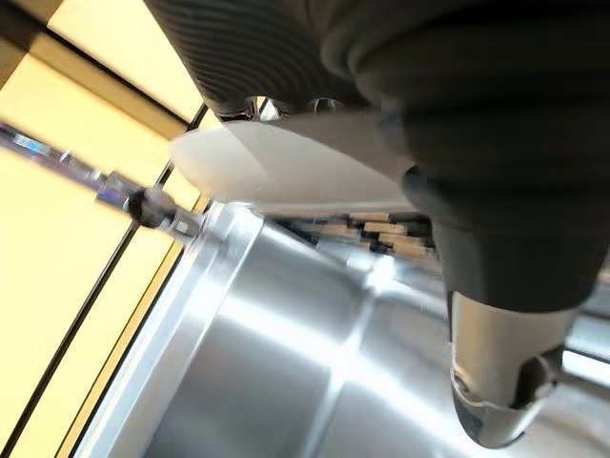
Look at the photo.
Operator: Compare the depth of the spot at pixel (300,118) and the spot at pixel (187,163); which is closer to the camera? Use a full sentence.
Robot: In the depth comparison of the spot at pixel (300,118) and the spot at pixel (187,163), the closer one is the spot at pixel (300,118).
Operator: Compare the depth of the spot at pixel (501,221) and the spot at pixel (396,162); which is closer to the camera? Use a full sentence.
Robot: In the depth comparison of the spot at pixel (501,221) and the spot at pixel (396,162), the closer one is the spot at pixel (501,221).
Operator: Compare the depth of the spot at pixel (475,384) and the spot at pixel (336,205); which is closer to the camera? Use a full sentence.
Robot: In the depth comparison of the spot at pixel (475,384) and the spot at pixel (336,205), the closer one is the spot at pixel (475,384).
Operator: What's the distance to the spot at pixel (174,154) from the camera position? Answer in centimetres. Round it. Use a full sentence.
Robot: The distance from the camera to the spot at pixel (174,154) is 14 cm.
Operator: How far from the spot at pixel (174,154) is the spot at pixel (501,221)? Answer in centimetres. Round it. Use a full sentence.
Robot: The spot at pixel (501,221) and the spot at pixel (174,154) sit about 14 cm from each other.
